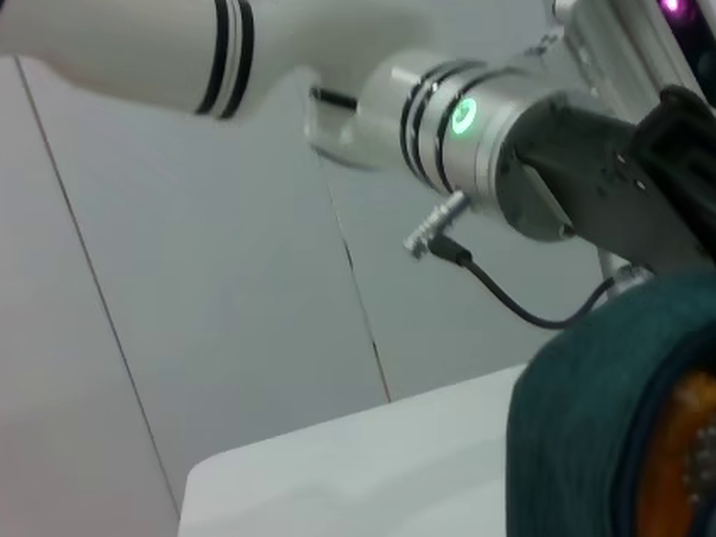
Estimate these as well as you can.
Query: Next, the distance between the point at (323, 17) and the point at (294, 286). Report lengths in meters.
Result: 1.09 meters
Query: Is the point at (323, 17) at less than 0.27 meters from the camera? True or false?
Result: false
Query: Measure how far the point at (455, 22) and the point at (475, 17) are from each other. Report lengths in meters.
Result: 0.03 meters
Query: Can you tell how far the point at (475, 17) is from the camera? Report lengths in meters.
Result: 1.45 meters
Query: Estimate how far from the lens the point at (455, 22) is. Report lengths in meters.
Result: 1.46 meters
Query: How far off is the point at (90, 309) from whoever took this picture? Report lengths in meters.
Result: 1.58 meters
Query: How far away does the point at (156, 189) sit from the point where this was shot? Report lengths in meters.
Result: 1.53 meters
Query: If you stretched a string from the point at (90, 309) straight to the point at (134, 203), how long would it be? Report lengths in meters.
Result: 0.18 meters
